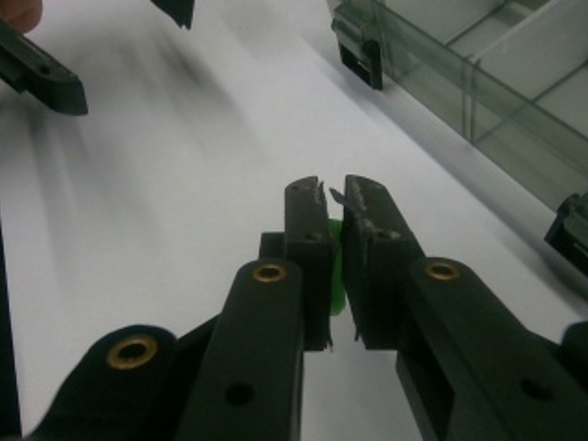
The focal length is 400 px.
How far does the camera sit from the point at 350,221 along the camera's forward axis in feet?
0.312

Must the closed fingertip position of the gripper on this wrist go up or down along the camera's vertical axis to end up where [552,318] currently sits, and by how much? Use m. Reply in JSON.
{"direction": "down", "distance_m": 0.021}

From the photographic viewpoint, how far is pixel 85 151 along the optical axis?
24.3 cm

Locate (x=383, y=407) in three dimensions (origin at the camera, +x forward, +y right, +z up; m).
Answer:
(0.123, 0.028, -0.058)

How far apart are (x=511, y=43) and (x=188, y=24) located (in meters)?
0.148

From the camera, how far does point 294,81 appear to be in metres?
0.203

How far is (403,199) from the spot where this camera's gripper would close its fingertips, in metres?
0.053

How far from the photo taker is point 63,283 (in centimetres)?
19.9

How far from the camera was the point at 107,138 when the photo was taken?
9.47 inches

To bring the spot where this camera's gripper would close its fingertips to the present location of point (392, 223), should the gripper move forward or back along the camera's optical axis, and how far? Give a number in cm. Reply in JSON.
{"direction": "back", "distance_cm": 2.7}

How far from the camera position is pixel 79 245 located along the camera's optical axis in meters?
0.207

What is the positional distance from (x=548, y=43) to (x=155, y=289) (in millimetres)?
176

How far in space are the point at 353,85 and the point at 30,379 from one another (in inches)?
7.85

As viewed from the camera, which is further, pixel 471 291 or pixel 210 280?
pixel 210 280

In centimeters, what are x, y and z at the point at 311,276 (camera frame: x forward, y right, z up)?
(8.1, 0.4, -1.1)

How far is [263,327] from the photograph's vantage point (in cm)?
6.1

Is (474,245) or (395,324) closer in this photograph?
(395,324)

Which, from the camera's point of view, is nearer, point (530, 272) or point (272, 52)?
point (530, 272)

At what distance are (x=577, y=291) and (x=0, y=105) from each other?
384 millimetres

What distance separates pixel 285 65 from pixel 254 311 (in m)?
0.175

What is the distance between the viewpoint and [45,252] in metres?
0.215

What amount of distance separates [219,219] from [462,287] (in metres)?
0.128

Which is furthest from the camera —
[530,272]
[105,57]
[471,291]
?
[105,57]

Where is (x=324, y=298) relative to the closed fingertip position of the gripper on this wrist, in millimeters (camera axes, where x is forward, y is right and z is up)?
(-30, -5, -7)

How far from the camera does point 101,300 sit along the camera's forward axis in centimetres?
18.5

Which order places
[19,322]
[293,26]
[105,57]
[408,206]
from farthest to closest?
[105,57] → [293,26] → [19,322] → [408,206]

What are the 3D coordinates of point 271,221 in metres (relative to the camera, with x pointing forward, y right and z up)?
(0.169, -0.010, 0.000)
